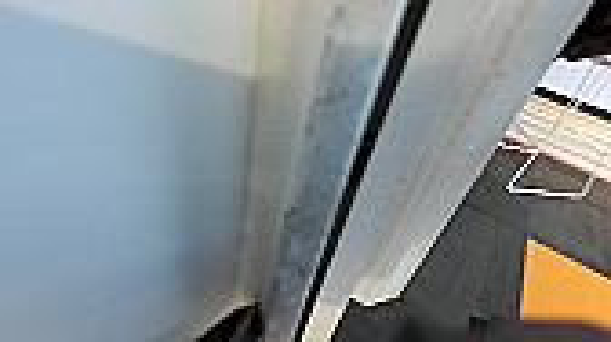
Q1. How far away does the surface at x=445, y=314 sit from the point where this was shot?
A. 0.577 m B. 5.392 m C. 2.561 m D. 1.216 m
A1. D

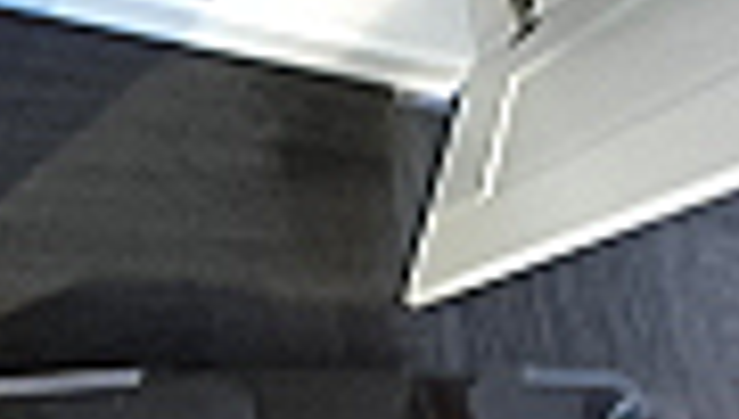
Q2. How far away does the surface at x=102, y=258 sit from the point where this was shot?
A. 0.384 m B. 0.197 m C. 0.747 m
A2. C

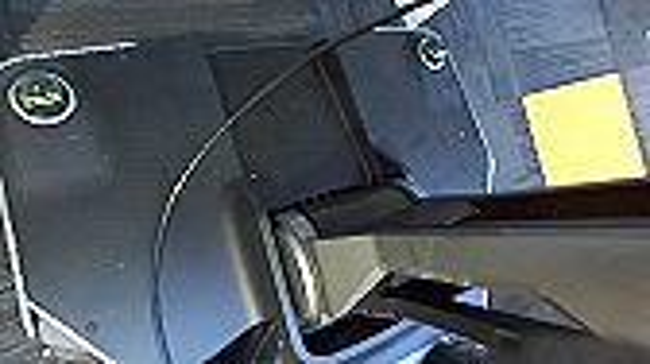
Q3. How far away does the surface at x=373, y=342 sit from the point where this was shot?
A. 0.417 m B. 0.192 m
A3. A

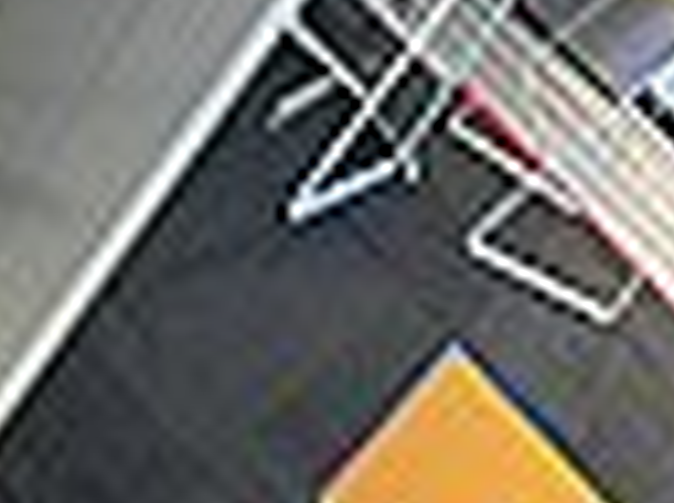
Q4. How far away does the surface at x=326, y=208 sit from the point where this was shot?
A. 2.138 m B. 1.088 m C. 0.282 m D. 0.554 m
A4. A

